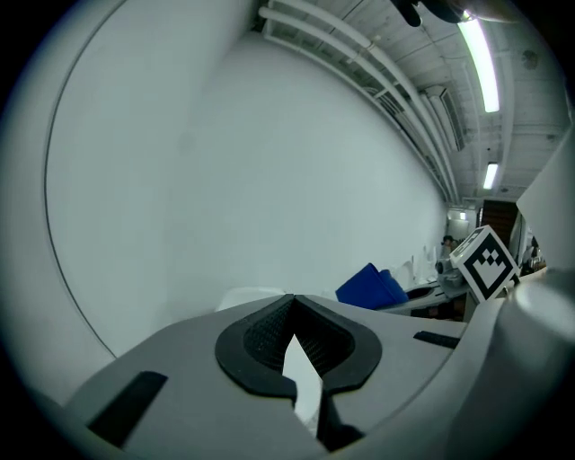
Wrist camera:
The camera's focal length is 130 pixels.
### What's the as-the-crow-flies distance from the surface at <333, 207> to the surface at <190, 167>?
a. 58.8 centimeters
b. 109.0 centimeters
b

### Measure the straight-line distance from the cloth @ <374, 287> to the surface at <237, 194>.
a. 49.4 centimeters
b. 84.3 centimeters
b

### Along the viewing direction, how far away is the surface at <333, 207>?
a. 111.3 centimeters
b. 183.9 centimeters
a

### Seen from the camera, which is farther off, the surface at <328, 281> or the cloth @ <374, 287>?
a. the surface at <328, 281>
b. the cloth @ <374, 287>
a

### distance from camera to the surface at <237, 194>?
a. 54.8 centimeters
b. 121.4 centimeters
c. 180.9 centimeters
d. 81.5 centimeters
d

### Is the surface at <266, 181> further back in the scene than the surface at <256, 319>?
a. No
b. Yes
b

